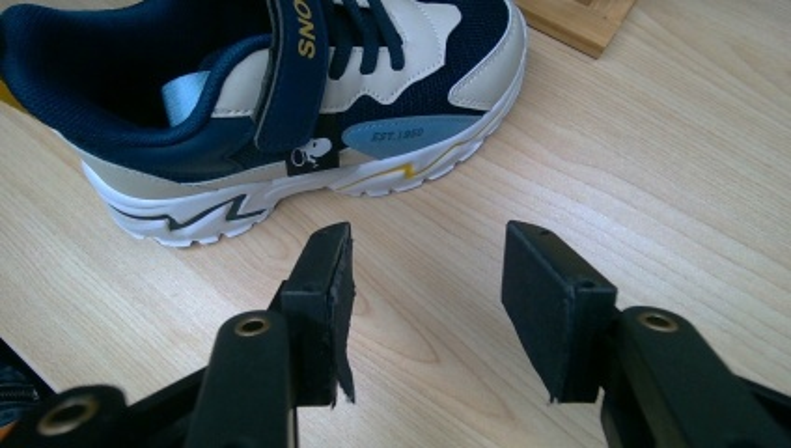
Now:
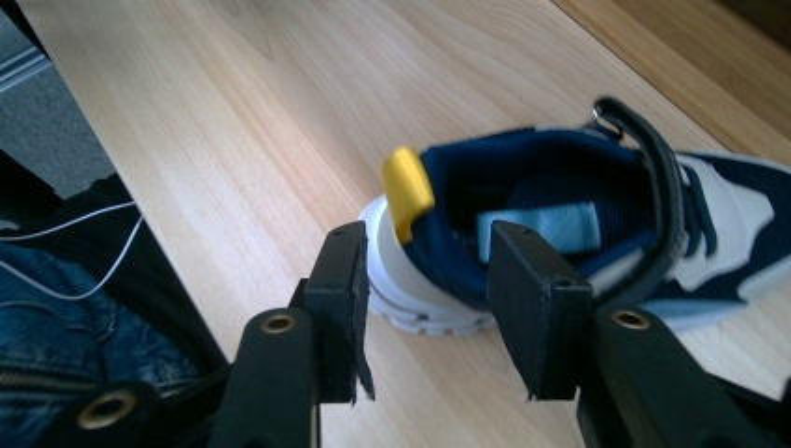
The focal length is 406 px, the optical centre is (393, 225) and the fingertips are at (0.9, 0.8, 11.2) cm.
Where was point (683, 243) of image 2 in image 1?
[355, 56]
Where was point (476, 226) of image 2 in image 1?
[163, 100]
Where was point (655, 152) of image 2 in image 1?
out of view
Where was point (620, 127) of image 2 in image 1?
out of view
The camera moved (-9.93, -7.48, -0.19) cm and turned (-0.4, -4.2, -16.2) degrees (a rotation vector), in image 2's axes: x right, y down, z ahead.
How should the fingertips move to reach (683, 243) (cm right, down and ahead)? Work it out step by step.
Match in image 1: (355, 56)
Lens distortion: small
With the camera's turn undone = (355, 56) rotated by (0.4, 4.2, 16.2) degrees = (434, 53)
Parallax in x = 434 - 683 = -249 px
Pixels from centre = 434 - 393 = 41 px
Depth = (focal length * move right - pixels from centre * move ahead) / parallax = (406 * (-9.93) - 41 * (-0.19)) / (-249) = (-4031.58 - (-7.79)) / (-249) = -4023.79 / (-249) = 16.2 cm
Right of the camera = (x - centre x) * depth / focal length = (683 - 393) * 16.2 / 406 = 11.6 cm
Down from the camera = (y - centre y) * depth / focal length = (243 - 225) * 16.2 / 406 = 0.7 cm
From the fingertips = (right, down, depth) - fingertips = (11.6, 0.7, 16.2) - (0.9, 0.8, 11.2) = (10.7, -0.1, 5.0) cm
Is that point where the fingertips would close? no
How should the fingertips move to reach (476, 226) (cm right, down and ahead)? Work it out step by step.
Match in image 1: (163, 100)
Lens distortion: small
With the camera's turn undone = (163, 100) rotated by (0.4, 4.2, 16.2) degrees = (242, 48)
Parallax in x = 242 - 476 = -234 px
Pixels from centre = 242 - 393 = -151 px
Depth = (focal length * move right - pixels from centre * move ahead) / parallax = (406 * (-9.93) - (-151) * (-0.19)) / (-234) = (-4031.58 - 28.69) / (-234) = -4060.27 / (-234) = 17.4 cm
Right of the camera = (x - centre x) * depth / focal length = (476 - 393) * 17.4 / 406 = 3.6 cm
Down from the camera = (y - centre y) * depth / focal length = (226 - 225) * 17.4 / 406 = 0.0 cm
From the fingertips = (right, down, depth) - fingertips = (3.6, 0.0, 17.4) - (0.9, 0.8, 11.2) = (2.7, -0.8, 6.2) cm
Is that point where the fingertips would close? no
